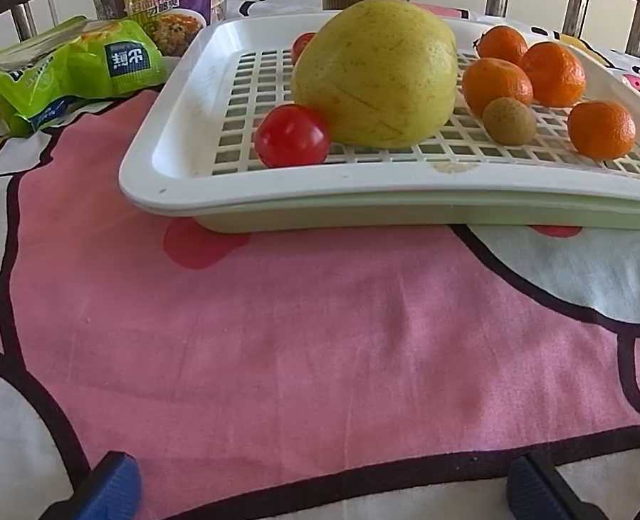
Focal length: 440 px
Between the spot at (253,439) and the spot at (497,105), the nearer to the camera turns out to be the spot at (253,439).
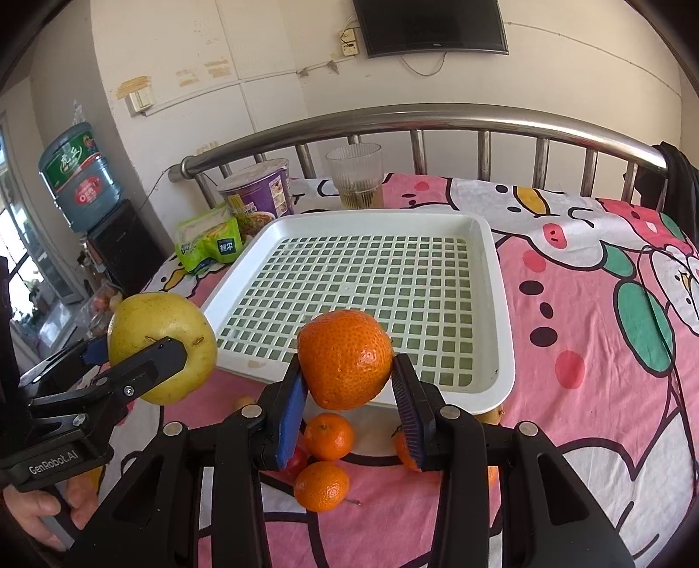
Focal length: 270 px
Between the spot at (316,344) and the spot at (376,92), the nearer to the camera turns out to be the spot at (316,344).
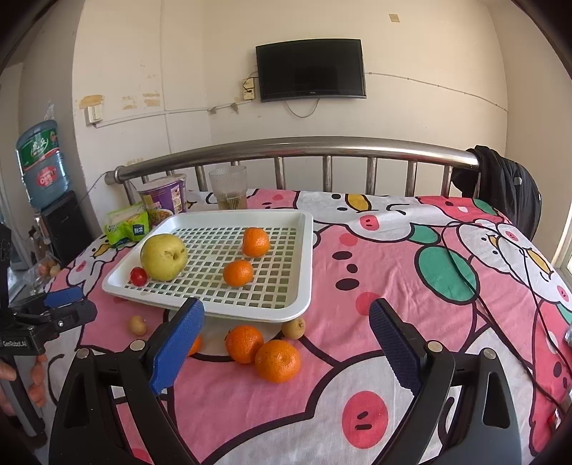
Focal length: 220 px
Between the spot at (100,287) and the spot at (356,360), the nearer to the camera turns out to be the spot at (356,360).
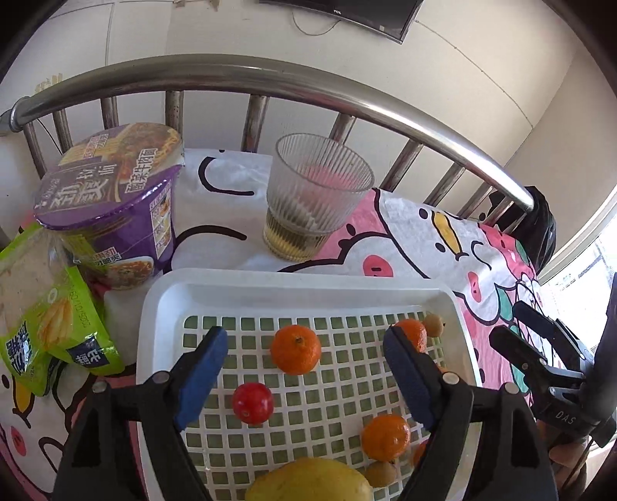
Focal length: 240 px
Between the spot at (221,418) and the spot at (306,410), the nearer to the camera turns out to be the spot at (221,418).
